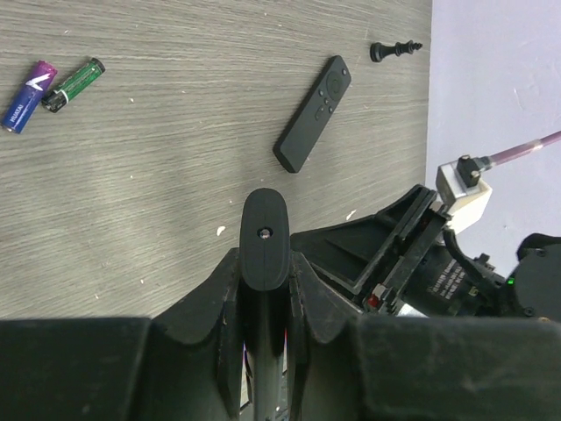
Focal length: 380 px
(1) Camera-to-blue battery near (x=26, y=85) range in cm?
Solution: 20.3
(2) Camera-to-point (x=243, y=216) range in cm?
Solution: 11.5
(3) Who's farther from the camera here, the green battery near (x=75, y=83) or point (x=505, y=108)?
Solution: point (x=505, y=108)
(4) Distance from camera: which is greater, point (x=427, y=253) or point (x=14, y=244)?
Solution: point (x=427, y=253)
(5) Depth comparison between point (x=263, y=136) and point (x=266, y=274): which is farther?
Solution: point (x=263, y=136)
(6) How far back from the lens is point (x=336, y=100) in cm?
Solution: 43.2
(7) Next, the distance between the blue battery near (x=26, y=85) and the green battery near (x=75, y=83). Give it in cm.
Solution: 2.6
